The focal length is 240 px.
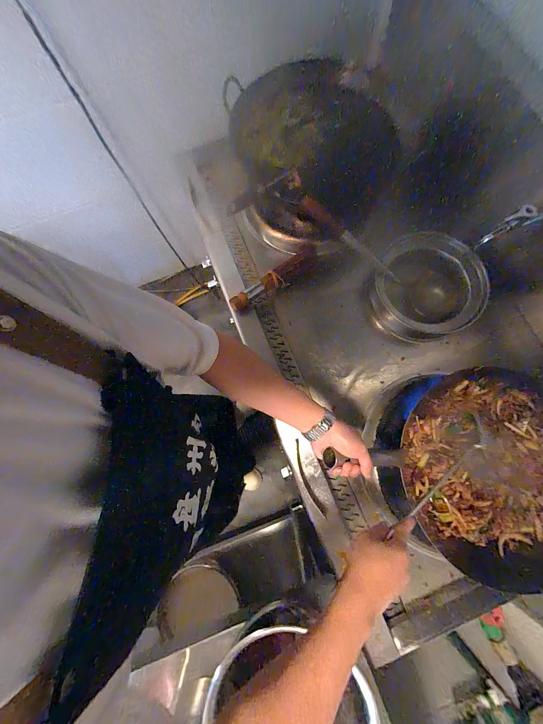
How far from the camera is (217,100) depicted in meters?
0.32

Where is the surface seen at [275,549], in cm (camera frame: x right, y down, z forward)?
(1.7, 74.5, 93.7)

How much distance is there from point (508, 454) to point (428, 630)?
1.288ft

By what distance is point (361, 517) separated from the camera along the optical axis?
21.69 inches

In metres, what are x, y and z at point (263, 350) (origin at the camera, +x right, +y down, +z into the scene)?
(-0.021, -0.032, 0.637)

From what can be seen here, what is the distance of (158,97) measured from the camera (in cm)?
39.5

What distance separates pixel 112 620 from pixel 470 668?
1.33 metres

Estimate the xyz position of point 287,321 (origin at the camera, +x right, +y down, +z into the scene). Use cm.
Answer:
(4.4, -11.1, 64.7)

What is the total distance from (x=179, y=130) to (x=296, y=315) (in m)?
0.44

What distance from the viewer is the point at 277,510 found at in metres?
1.12

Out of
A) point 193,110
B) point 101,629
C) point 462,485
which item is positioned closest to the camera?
point 101,629

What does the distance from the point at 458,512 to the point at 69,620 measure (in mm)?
615

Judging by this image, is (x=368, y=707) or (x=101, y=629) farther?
(x=368, y=707)

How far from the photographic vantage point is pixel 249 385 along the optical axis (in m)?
0.38

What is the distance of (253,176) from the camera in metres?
0.48

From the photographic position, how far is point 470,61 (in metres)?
0.27

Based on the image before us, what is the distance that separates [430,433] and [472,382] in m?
0.14

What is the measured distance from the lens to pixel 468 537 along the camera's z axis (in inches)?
18.13

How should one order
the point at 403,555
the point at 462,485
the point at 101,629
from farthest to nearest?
1. the point at 462,485
2. the point at 403,555
3. the point at 101,629

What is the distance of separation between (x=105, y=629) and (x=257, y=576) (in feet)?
3.00

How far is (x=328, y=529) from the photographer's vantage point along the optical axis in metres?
0.55

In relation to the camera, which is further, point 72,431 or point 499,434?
point 499,434

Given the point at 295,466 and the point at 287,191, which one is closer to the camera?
the point at 287,191
